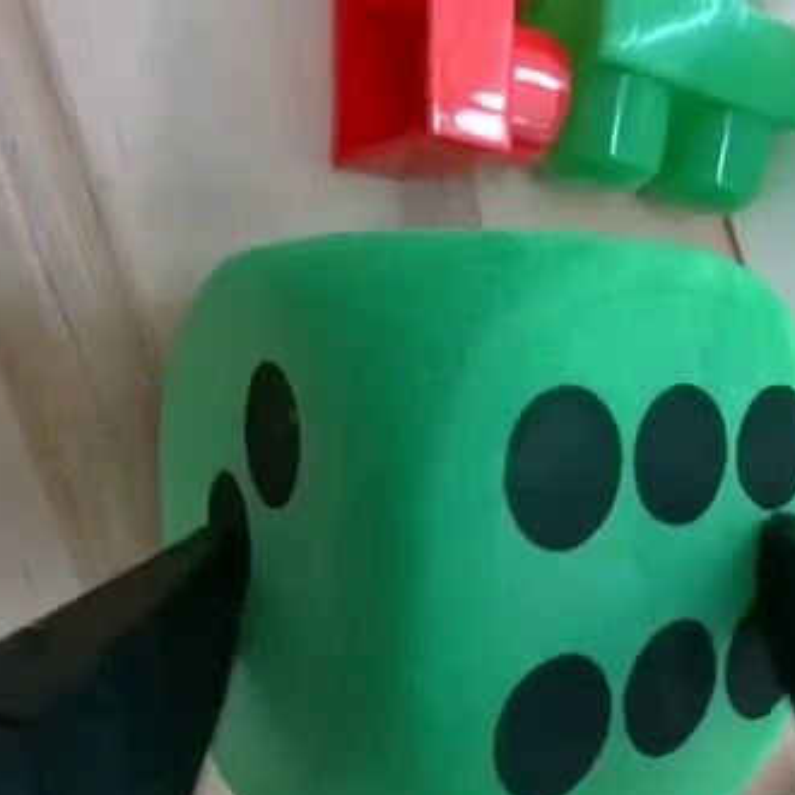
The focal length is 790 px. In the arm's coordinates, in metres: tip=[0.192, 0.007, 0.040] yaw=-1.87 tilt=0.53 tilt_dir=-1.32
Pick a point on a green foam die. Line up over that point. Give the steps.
Green foam die: at (492, 458)
Going straight down, the gripper lands at: (516, 563)
Offset right in the image ≈ -0.018 m
Offset up in the image ≈ 0.018 m
Image right, in the arm's axes = (cos(yaw), sin(yaw)) = (cos(-1.87), sin(-1.87)) = (-0.295, -0.956)
Image up, in the arm's axes = (-sin(yaw), cos(yaw)) = (0.956, -0.295)
Move = offset right × image right + offset up × image up = -0.018 × (-0.295, -0.956) + 0.018 × (0.956, -0.295) = (0.023, 0.012) m
Goal = tip + move = (0.192, 0.007) + (0.023, 0.012) = (0.215, 0.019) m
Distance to move = √(0.023² + 0.012²) = 0.026 m
Lined up before the move (within 0.02 m)? 0.026 ≥ 0.02, so no
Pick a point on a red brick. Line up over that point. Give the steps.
Red brick: at (444, 85)
Going straight down, the gripper lands at: (516, 563)
Offset right in the image ≈ 0.002 m
Offset up in the image ≈ 0.073 m
Image right, in the arm's axes = (cos(yaw), sin(yaw)) = (cos(-1.87), sin(-1.87)) = (-0.295, -0.956)
Image up, in the arm's axes = (-sin(yaw), cos(yaw)) = (0.956, -0.295)
Move = offset right × image right + offset up × image up = 0.002 × (-0.295, -0.956) + 0.073 × (0.956, -0.295) = (0.069, -0.023) m
Goal = tip + move = (0.192, 0.007) + (0.069, -0.023) = (0.261, -0.016) m
Distance to move = √(0.069² + (-0.023)²) = 0.073 m
Lined up before the move (within 0.02 m)? 0.073 ≥ 0.02, so no
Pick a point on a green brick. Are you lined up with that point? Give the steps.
Green brick: at (685, 85)
Going straight down, the gripper lands at: (516, 563)
Offset right in the image ≈ 0.057 m
Offset up in the image ≈ 0.083 m
Image right, in the arm's axes = (cos(yaw), sin(yaw)) = (cos(-1.87), sin(-1.87)) = (-0.295, -0.956)
Image up, in the arm's axes = (-sin(yaw), cos(yaw)) = (0.956, -0.295)
Move = offset right × image right + offset up × image up = 0.057 × (-0.295, -0.956) + 0.083 × (0.956, -0.295) = (0.063, -0.079) m
Goal = tip + move = (0.192, 0.007) + (0.063, -0.079) = (0.255, -0.072) m
Distance to move = √(0.063² + (-0.079)²) = 0.101 m
Lined up (within 0.02 m)? 0.101 ≥ 0.02, so no
